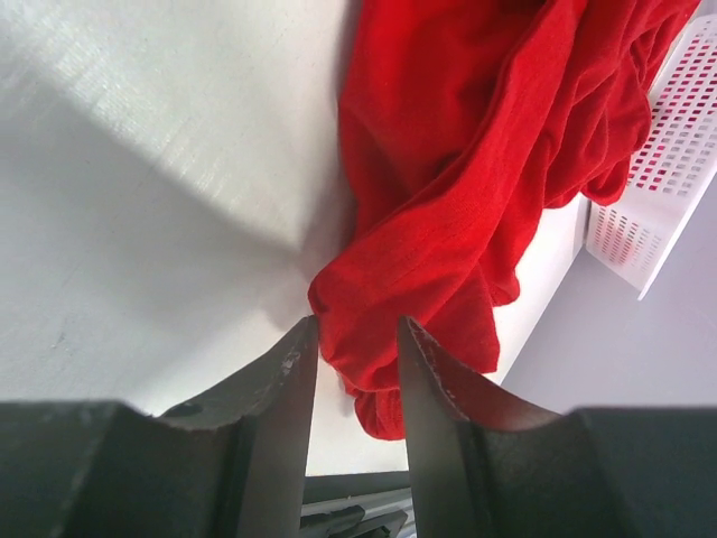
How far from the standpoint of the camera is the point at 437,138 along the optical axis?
13.5 centimetres

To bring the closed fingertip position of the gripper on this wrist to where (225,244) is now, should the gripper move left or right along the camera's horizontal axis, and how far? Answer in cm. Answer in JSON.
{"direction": "left", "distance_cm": 3.9}

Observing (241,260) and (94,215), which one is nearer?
(94,215)

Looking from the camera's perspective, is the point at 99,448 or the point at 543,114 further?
the point at 543,114

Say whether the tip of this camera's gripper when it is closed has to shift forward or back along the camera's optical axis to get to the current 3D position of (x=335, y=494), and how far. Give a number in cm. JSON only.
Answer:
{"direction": "forward", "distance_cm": 17.1}

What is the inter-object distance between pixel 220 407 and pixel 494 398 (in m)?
0.049

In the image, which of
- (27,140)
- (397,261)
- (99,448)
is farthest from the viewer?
(397,261)

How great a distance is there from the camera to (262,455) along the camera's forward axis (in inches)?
2.77

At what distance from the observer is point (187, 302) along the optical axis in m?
0.129

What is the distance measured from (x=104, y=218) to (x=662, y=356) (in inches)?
29.50

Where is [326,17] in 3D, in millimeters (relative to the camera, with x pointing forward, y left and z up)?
(123, 9, 73)

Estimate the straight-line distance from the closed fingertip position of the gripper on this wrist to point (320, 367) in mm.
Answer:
68

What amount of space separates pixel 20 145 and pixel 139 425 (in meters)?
0.072

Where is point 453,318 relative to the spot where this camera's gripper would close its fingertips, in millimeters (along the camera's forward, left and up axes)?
(18, -37, 1)

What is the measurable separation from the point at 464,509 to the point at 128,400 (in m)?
0.105

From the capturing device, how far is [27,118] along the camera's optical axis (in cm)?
8.1

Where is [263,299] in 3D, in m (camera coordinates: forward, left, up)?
(0.156, 0.034, -0.009)

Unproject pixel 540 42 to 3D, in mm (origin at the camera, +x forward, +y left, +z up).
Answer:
(131, -54, 70)

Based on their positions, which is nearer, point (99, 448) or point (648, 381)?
point (99, 448)

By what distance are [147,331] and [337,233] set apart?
0.078 m

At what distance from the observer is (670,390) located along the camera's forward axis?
0.618 m

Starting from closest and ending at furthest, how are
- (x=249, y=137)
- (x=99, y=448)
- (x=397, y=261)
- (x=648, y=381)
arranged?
1. (x=99, y=448)
2. (x=249, y=137)
3. (x=397, y=261)
4. (x=648, y=381)

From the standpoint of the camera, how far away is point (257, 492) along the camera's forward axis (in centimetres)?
6.8

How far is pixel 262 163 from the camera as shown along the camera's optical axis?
5.05 inches

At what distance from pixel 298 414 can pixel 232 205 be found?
0.062 meters

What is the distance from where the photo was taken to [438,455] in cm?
7.7

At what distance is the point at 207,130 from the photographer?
110 millimetres
